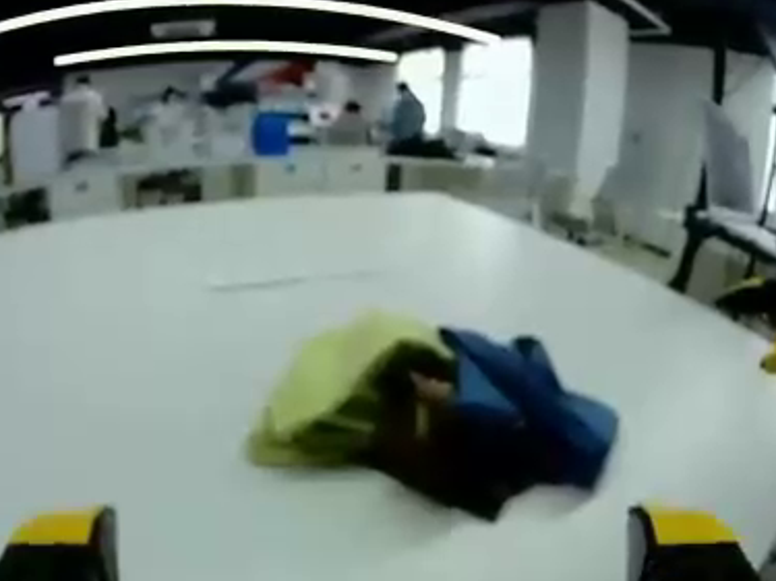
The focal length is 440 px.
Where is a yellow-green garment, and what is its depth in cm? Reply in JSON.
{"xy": [321, 410], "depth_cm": 26.7}
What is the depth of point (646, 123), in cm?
373.7
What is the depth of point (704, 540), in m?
0.072
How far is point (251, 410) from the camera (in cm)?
32.2
